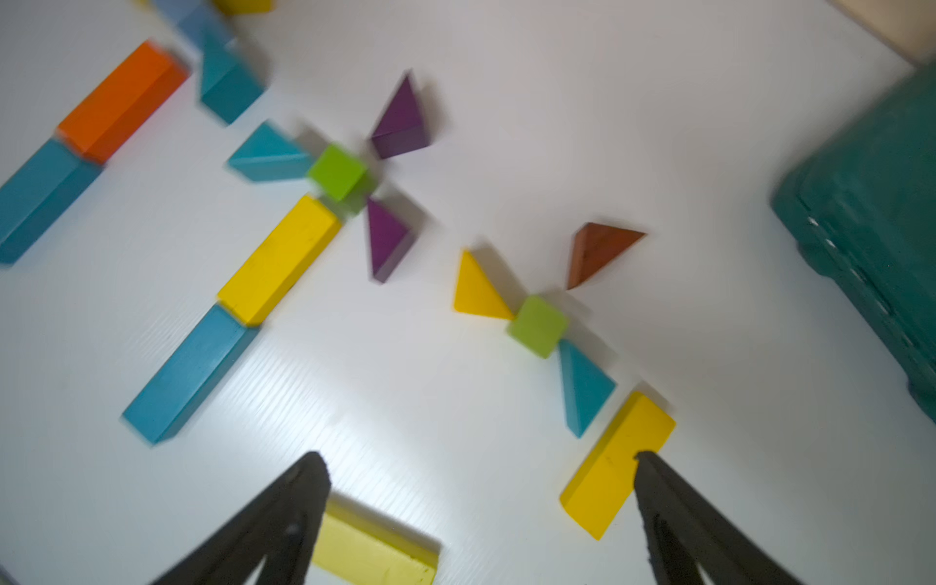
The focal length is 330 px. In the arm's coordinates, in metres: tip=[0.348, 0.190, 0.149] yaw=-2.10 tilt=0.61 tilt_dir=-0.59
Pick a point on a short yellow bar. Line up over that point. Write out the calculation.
Short yellow bar: at (362, 551)
Where the gripper would land: (468, 392)
Offset right in the picture: about -0.068 m
Offset up in the picture: about -0.090 m
Picture right, in the arm's axes = (cos(yaw), sin(yaw)) = (cos(-2.10), sin(-2.10)) = (-0.505, -0.863)
Picture up, in the arm's axes = (-sin(yaw), cos(yaw)) = (0.863, -0.505)
Move = offset right * picture right + offset up * picture up = -0.068 * (-0.505, -0.863) + (-0.090) * (0.863, -0.505) = (-0.043, 0.104) m
Goal = tip + move = (0.348, 0.190) + (-0.043, 0.104) = (0.305, 0.294) m
Length of the move = sqrt((-0.043)^2 + 0.104^2) = 0.113 m
Already lined up (within 0.02 m)? 0.113 >= 0.02, so no
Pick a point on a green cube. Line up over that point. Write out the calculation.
Green cube: at (537, 327)
Where the gripper would land: (468, 392)
Offset right in the picture: about 0.044 m
Offset up in the picture: about 0.043 m
Picture right, in the arm's axes = (cos(yaw), sin(yaw)) = (cos(-2.10), sin(-2.10)) = (-0.505, -0.863)
Picture up, in the arm's axes = (-sin(yaw), cos(yaw)) = (0.863, -0.505)
Move = offset right * picture right + offset up * picture up = 0.044 * (-0.505, -0.863) + 0.043 * (0.863, -0.505) = (0.015, -0.060) m
Goal = tip + move = (0.348, 0.190) + (0.015, -0.060) = (0.363, 0.130) m
Length of the move = sqrt(0.015^2 + (-0.060)^2) = 0.062 m
Already lined up (within 0.02 m)? 0.062 >= 0.02, so no
